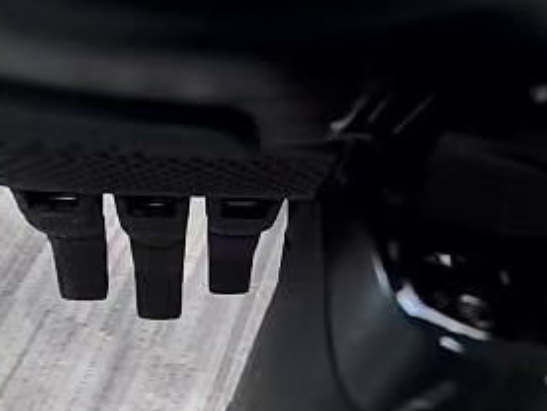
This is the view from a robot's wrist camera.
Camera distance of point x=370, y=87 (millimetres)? Maybe 66 mm.
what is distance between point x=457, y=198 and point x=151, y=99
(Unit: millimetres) Around 34 mm, point to point.
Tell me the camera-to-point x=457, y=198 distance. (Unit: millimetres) Looks like 64 mm.
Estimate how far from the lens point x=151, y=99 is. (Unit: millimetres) Its depth is about 67 mm.
